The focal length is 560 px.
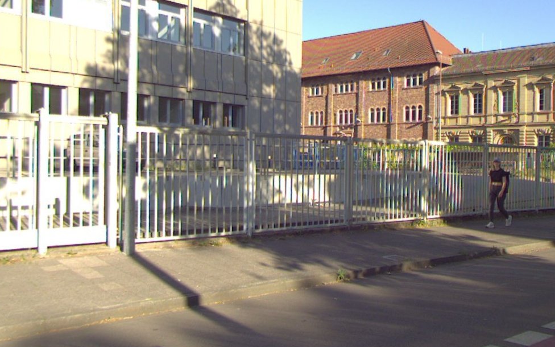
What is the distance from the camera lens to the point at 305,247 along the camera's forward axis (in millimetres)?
9581

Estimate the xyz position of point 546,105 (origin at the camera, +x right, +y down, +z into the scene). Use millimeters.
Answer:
(24363, -5903, 50404)

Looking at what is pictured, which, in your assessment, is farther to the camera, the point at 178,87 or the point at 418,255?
the point at 178,87

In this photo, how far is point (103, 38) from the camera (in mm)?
29250

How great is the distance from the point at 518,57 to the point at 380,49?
16.2 m

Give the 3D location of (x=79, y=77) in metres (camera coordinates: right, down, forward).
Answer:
(-9.82, -4.63, 28.25)

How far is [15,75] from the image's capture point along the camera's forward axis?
2607 centimetres

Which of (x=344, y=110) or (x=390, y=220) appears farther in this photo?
(x=344, y=110)

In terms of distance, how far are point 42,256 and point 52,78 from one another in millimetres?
21308

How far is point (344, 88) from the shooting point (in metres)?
66.3

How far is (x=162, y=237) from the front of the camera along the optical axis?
30.5 feet

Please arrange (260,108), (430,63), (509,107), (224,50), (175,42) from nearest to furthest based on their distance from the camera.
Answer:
(175,42)
(224,50)
(260,108)
(509,107)
(430,63)

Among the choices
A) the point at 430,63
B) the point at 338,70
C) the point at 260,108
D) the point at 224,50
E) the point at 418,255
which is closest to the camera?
the point at 418,255

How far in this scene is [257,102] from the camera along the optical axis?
37002 mm

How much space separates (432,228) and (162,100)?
2514 cm

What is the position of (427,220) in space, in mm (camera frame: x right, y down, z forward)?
(3515, 1052, 13186)

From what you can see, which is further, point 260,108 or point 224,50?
point 260,108

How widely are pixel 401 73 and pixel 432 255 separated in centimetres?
5401

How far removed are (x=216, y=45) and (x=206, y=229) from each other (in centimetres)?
2590

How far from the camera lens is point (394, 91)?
61.3m

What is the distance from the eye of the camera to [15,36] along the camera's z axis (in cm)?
2612

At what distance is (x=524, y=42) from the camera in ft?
184

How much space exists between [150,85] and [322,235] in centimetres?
2254
